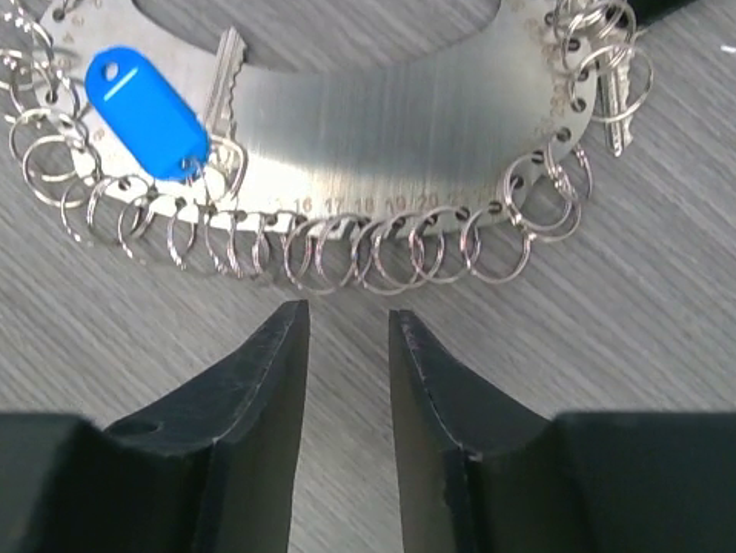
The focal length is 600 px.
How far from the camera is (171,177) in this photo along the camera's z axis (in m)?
0.18

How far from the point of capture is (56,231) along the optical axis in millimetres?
189

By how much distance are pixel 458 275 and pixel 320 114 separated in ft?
0.21

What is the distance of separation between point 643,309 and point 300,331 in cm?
10.5

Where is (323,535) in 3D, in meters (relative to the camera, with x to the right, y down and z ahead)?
(-0.014, 0.080, 0.188)

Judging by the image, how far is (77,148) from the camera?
18.3cm

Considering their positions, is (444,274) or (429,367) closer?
(429,367)

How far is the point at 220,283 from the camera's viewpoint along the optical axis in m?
0.19

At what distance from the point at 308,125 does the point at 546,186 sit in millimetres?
74

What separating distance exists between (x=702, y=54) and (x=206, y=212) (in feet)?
0.51

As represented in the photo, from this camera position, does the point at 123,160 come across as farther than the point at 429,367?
Yes

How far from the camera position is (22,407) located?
0.19 m

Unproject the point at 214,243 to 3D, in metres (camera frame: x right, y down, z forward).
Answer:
(-0.047, -0.010, 0.184)

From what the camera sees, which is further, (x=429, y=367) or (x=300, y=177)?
(x=300, y=177)

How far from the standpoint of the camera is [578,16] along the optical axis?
175 millimetres

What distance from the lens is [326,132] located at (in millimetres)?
182

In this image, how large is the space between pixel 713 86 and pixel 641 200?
0.04 meters

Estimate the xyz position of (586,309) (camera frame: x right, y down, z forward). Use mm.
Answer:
(65, 10, 180)

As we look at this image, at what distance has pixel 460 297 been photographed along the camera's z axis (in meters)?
0.18

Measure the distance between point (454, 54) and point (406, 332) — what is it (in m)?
0.10

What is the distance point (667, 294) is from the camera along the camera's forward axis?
179 millimetres
